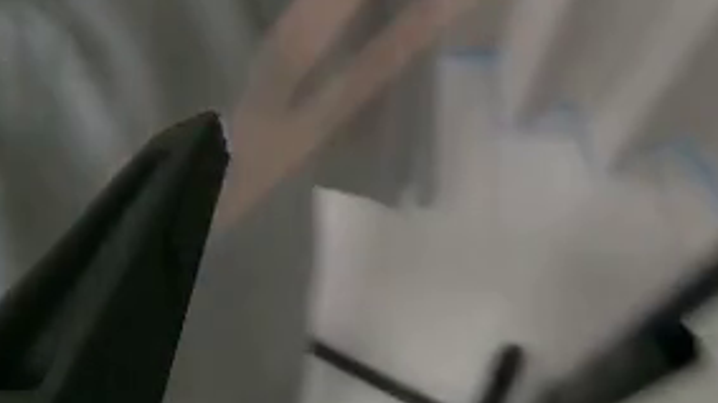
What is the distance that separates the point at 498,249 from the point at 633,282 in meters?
0.208

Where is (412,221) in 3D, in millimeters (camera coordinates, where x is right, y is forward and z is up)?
(80, 1222, -28)

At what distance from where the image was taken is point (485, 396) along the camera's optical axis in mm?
1100

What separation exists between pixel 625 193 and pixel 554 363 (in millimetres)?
302

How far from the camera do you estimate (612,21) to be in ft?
3.459

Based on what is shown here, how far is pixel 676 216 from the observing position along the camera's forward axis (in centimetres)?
123.9

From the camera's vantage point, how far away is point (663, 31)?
1.002m

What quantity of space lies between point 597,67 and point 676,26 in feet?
0.594

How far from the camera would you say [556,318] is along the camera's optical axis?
116.1 centimetres

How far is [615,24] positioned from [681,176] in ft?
1.119

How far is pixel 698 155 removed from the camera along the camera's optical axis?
1219 millimetres

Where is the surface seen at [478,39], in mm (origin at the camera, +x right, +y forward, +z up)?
(189, 1277, 259)

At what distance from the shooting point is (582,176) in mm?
1261

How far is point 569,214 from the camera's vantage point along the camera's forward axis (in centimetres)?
123.2

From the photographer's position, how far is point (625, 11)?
103.0cm

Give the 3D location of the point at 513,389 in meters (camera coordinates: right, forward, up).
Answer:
(0.209, 1.104, -0.252)
